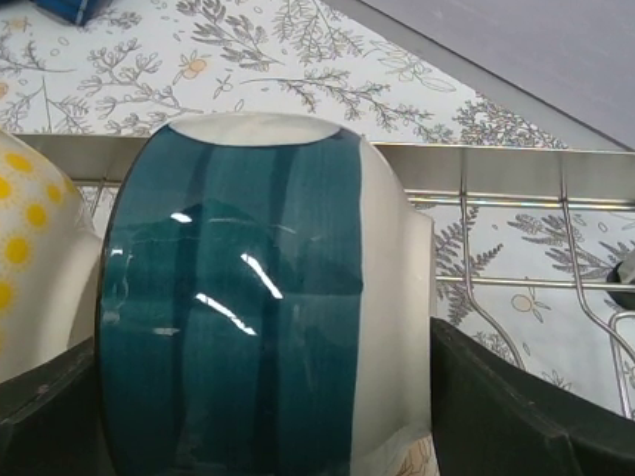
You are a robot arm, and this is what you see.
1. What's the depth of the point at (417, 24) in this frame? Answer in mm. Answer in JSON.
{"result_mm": 371}
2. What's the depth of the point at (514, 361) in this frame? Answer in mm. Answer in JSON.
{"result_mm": 244}
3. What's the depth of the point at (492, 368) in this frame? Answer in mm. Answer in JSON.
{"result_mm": 106}
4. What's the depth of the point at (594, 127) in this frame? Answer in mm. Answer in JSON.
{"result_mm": 319}
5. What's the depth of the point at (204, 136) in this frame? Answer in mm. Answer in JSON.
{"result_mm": 127}
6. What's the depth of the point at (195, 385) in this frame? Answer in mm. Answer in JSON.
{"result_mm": 106}
